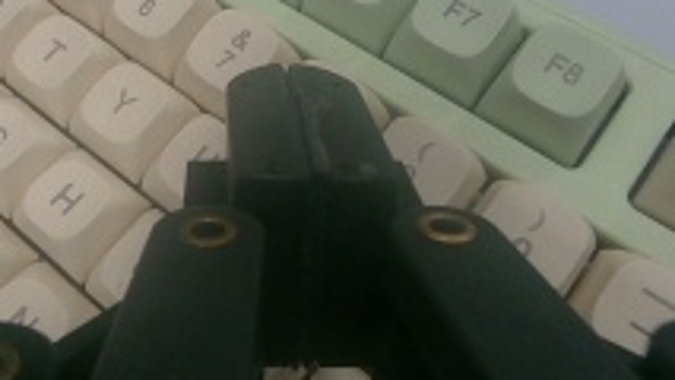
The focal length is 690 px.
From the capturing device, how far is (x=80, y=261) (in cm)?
10.6

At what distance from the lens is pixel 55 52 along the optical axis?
11.9 centimetres

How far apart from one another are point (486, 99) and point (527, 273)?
0.055 metres

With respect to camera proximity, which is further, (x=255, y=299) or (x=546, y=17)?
(x=546, y=17)

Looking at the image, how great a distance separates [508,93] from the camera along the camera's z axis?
0.114m

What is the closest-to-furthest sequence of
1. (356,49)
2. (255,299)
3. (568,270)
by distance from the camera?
(255,299) < (568,270) < (356,49)

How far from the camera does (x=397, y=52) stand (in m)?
0.121

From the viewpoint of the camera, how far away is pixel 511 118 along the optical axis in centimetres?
11.6

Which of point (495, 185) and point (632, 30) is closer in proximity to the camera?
point (495, 185)

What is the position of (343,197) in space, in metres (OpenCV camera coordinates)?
(0.000, 0.001, 0.077)

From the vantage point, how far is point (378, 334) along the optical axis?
3.17 inches

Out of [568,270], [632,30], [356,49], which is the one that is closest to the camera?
[568,270]

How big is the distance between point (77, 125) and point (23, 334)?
0.066 m

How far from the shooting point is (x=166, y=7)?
120mm

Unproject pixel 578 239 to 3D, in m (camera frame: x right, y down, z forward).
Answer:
(0.033, 0.007, 0.104)

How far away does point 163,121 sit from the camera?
114mm

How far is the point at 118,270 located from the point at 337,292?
0.041m

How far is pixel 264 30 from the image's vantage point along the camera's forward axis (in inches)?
4.62

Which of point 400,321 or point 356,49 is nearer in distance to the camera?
point 400,321

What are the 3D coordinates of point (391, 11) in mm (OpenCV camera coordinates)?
(9, -31, 119)

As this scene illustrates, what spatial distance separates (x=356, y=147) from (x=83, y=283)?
0.052 meters
